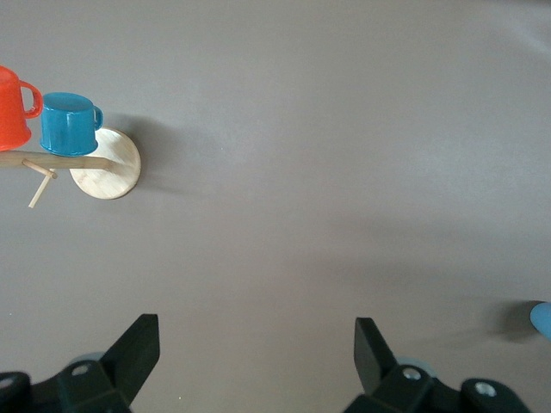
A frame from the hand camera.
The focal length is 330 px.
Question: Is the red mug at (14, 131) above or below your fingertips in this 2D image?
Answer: In the 2D image, the red mug at (14, 131) is above the fingertips.

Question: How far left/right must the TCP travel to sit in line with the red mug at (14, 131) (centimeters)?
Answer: Lining my fingers up with the red mug at (14, 131) takes a sideways move of 27.4 cm to the left.

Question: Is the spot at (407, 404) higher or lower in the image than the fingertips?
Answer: The spot at (407, 404) is lower in the image.

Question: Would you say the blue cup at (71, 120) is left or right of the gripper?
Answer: The blue cup at (71, 120) lies to the gripper's left.

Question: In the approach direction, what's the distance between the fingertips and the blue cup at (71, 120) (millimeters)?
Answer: Ignoring sideways offset, the blue cup at (71, 120) is ahead of the fingertips along the gripper's axis by 307 mm.

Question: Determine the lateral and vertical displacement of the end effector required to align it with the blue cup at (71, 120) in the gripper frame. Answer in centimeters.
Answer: To line the gripper up with the blue cup at (71, 120) in its own frame, it should move 27.5 cm to the left and 16.1 cm up.

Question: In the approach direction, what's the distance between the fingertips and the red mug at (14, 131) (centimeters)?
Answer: The axial distance from the jaws to the red mug at (14, 131) is 20.4 cm.

